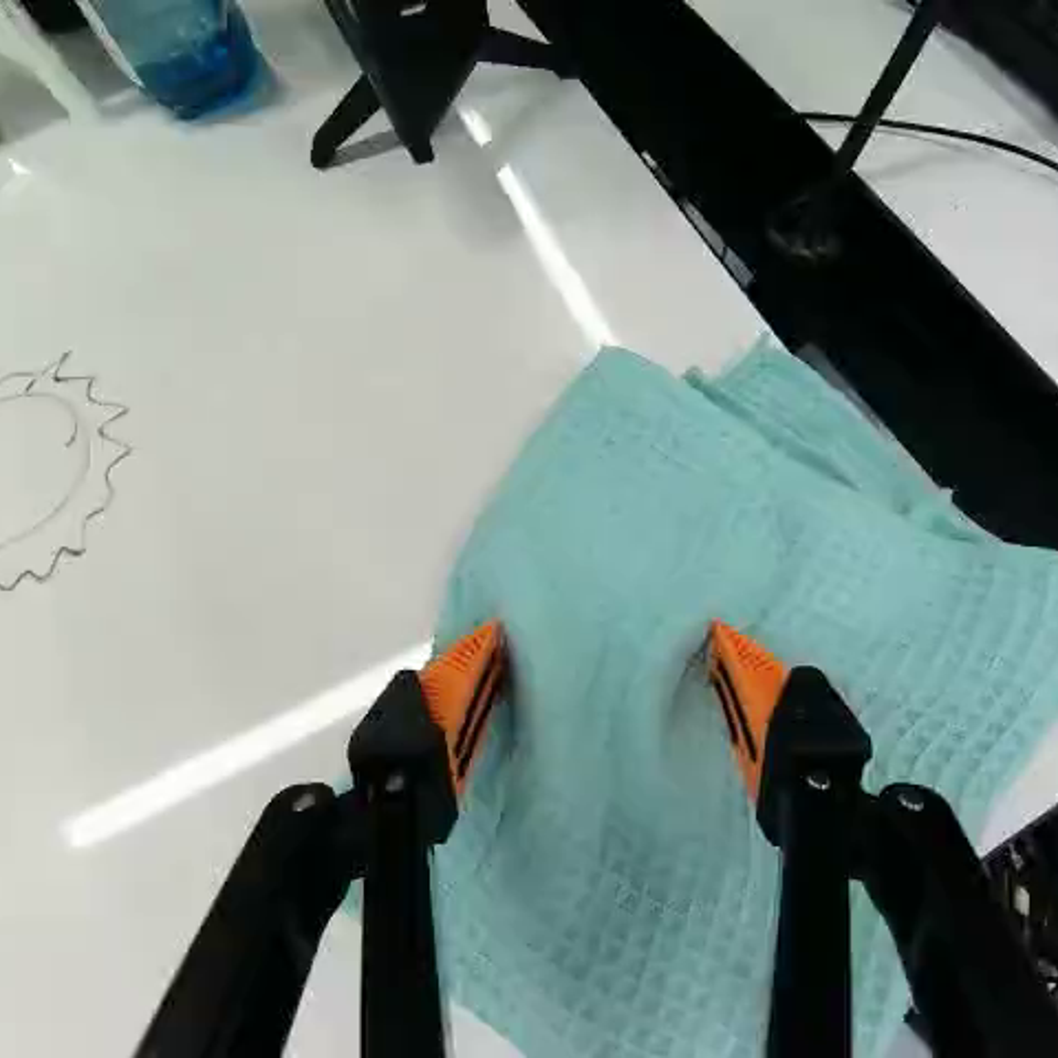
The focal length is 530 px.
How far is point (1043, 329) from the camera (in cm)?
24.3
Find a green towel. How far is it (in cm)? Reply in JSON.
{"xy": [607, 865], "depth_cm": 18.0}
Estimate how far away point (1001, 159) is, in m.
0.27
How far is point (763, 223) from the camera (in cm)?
28.9
